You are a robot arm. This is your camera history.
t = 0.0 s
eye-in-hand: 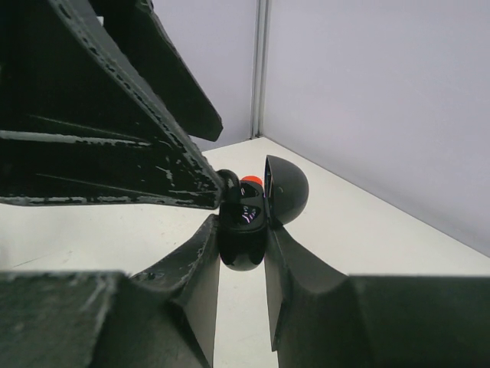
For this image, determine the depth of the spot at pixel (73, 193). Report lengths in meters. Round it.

0.10 m

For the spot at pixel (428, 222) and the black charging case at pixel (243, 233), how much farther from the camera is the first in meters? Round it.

0.48 m

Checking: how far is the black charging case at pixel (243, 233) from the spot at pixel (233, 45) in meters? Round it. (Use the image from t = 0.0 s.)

0.80 m

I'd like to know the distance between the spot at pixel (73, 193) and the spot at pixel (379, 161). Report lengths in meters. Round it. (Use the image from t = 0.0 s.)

0.65 m

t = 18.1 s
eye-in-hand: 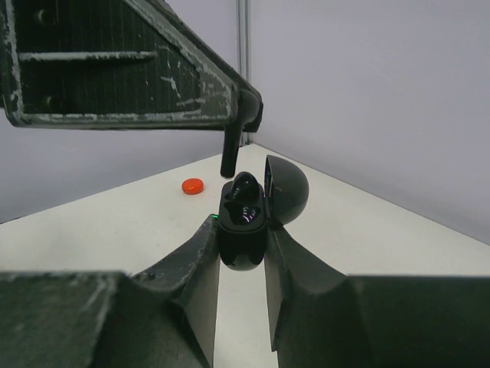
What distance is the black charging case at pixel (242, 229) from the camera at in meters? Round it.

0.12 m

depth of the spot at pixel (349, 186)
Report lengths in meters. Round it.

0.69 m

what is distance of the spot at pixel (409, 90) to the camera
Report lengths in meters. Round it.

0.55 m

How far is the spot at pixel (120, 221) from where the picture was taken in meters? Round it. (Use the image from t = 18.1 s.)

0.58 m

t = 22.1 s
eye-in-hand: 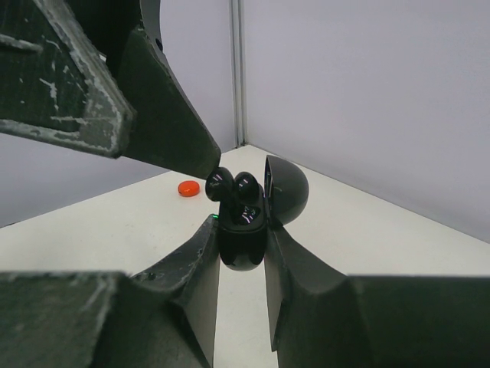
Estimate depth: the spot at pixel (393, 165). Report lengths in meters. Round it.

0.62 m

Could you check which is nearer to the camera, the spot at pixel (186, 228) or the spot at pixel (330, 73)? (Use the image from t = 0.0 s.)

The spot at pixel (186, 228)

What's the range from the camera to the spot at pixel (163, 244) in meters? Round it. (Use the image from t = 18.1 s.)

0.52 m

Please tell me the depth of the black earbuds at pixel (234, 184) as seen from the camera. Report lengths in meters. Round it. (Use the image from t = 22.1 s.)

0.13 m

